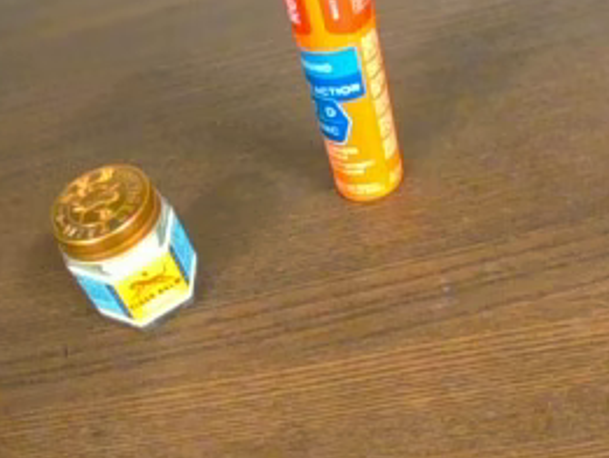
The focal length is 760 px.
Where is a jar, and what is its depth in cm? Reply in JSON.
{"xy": [117, 227], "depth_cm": 26.1}
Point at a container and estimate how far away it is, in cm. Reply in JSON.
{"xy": [355, 110], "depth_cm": 27.3}
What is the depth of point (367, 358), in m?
0.259
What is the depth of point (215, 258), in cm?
30.8
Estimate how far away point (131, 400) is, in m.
0.274
